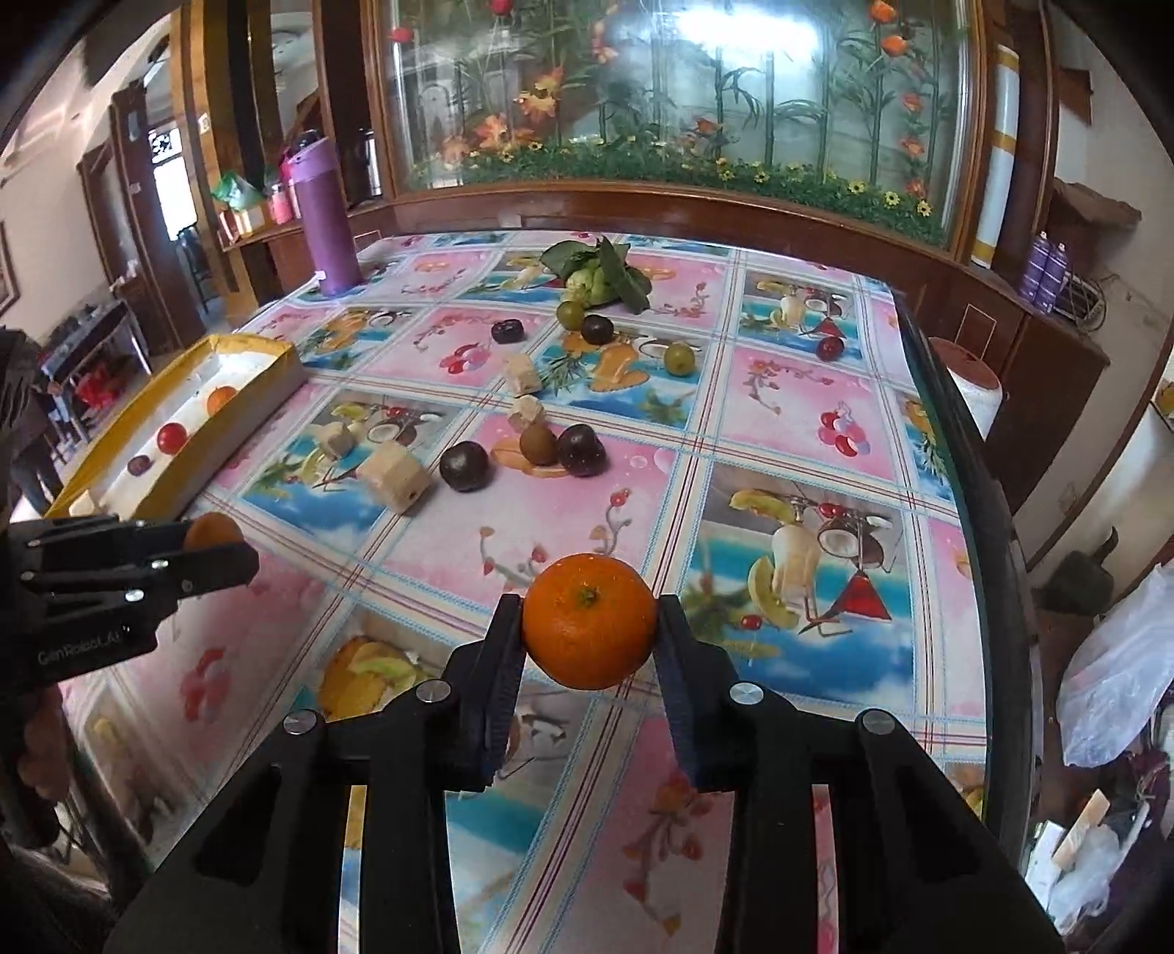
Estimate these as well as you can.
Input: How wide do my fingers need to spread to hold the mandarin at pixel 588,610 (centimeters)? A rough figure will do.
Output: 3 cm
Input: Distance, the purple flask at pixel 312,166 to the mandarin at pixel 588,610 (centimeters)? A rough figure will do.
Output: 61 cm
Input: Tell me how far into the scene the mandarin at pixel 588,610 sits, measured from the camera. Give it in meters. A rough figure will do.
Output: 0.10 m
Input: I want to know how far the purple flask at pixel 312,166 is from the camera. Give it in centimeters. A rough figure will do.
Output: 37 cm
